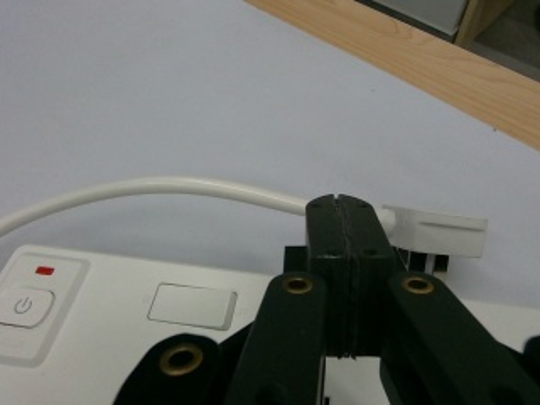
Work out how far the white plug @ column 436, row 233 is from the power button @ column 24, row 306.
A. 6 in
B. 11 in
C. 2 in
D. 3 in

A. 6 in

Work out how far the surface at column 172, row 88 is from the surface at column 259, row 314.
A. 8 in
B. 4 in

A. 8 in

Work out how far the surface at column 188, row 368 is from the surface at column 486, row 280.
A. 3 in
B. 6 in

B. 6 in

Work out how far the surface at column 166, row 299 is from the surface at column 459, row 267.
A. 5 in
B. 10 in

A. 5 in

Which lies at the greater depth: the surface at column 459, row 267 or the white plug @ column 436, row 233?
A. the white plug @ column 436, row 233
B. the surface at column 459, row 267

B. the surface at column 459, row 267

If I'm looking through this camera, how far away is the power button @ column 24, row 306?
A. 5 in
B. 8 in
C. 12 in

A. 5 in

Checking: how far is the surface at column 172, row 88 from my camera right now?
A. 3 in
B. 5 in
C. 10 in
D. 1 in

C. 10 in

